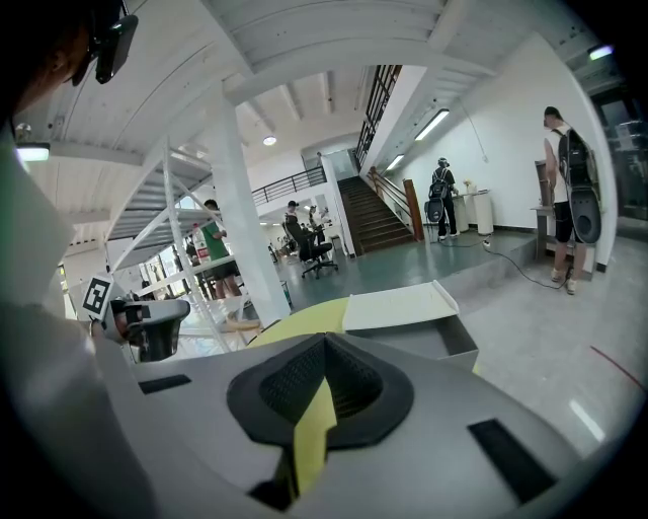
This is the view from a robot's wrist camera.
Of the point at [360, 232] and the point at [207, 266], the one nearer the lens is the point at [207, 266].
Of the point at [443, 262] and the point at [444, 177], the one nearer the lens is the point at [443, 262].
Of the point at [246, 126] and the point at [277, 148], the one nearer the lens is the point at [246, 126].
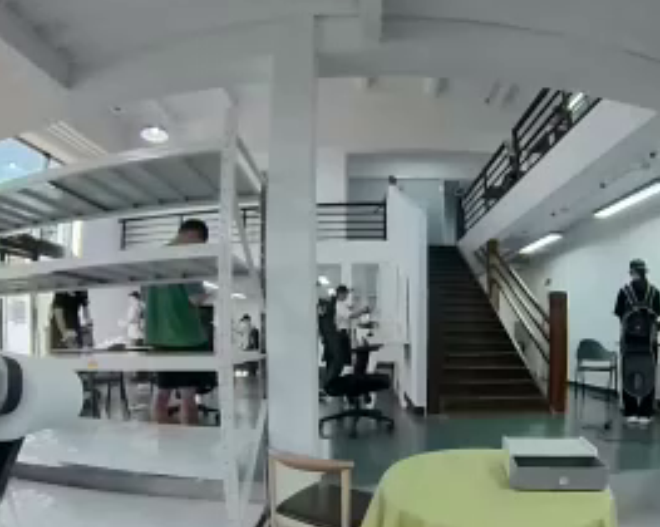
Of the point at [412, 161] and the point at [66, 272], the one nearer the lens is the point at [66, 272].
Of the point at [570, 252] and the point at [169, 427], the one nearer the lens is the point at [169, 427].
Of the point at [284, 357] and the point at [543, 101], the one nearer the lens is the point at [284, 357].
